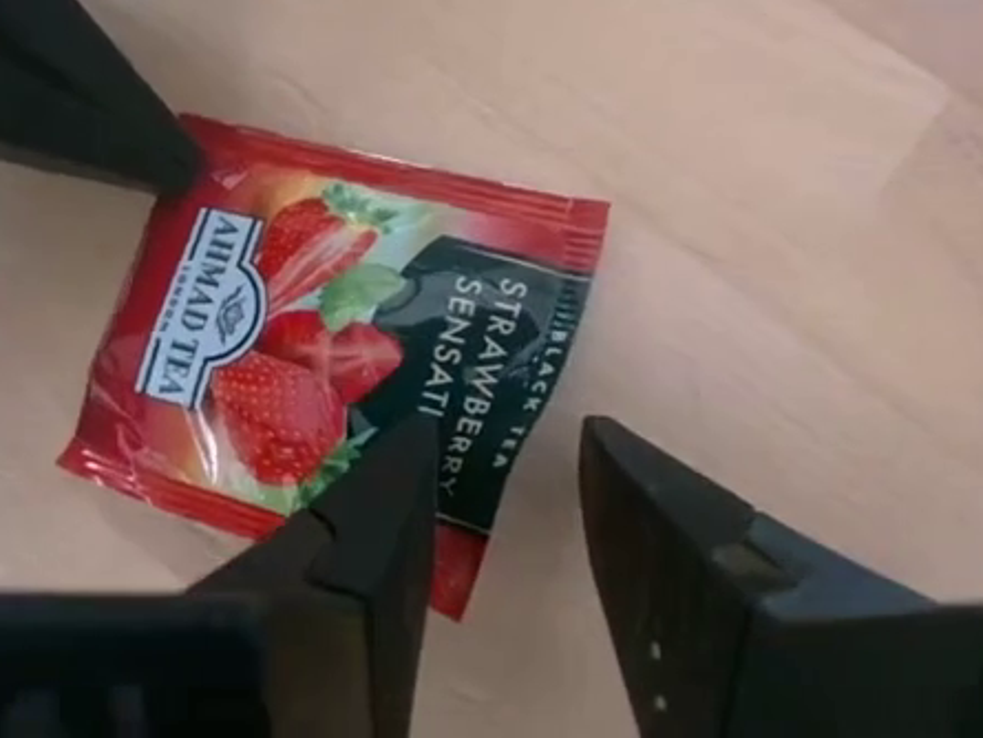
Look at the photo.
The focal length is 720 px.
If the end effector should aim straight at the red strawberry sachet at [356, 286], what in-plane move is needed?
left by 25 millimeters, then up by 24 millimeters
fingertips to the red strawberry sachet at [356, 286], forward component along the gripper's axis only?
13 millimeters
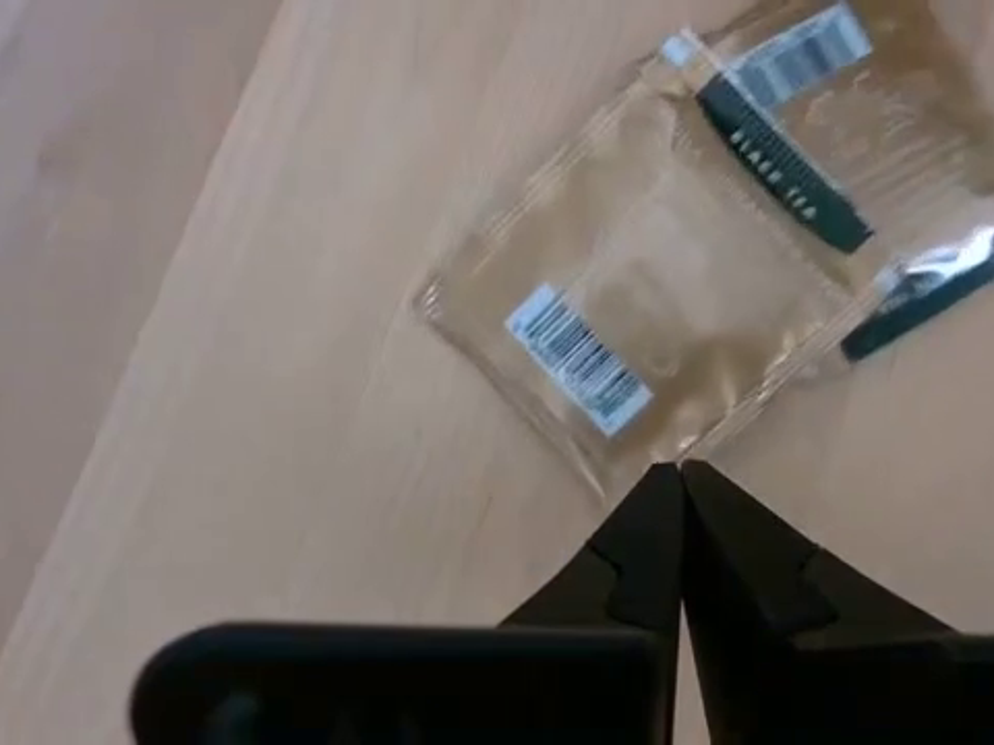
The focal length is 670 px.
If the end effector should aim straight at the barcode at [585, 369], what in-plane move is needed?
left by 13 millimeters, then up by 10 millimeters
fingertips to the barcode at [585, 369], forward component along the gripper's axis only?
35 millimeters
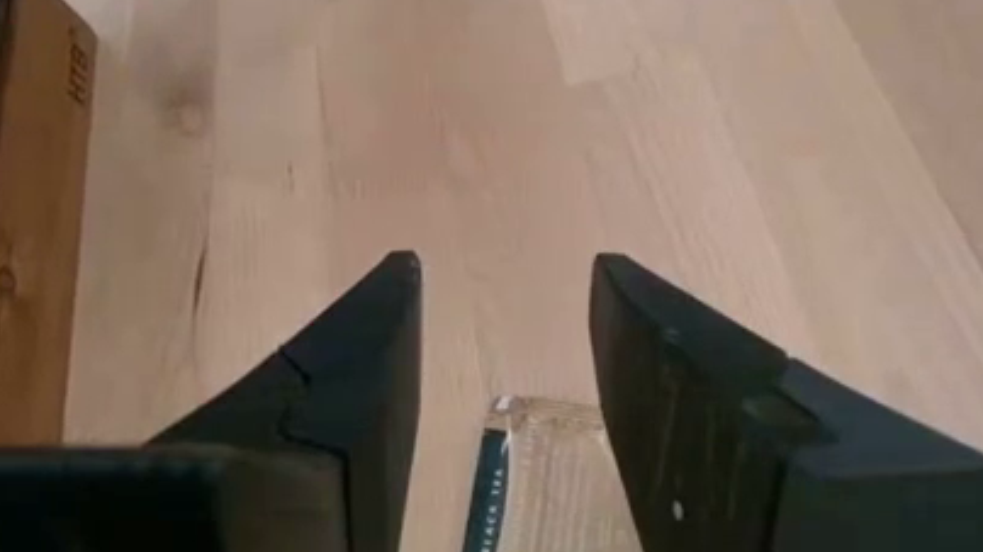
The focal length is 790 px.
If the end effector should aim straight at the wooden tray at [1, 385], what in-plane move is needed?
left by 146 millimeters, then down by 94 millimeters
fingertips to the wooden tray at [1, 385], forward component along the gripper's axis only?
115 millimeters
